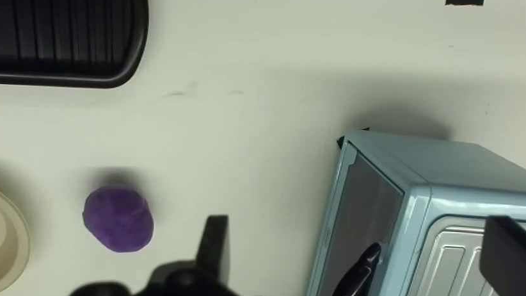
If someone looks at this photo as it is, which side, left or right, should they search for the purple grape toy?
Left.
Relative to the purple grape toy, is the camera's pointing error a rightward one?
Yes.
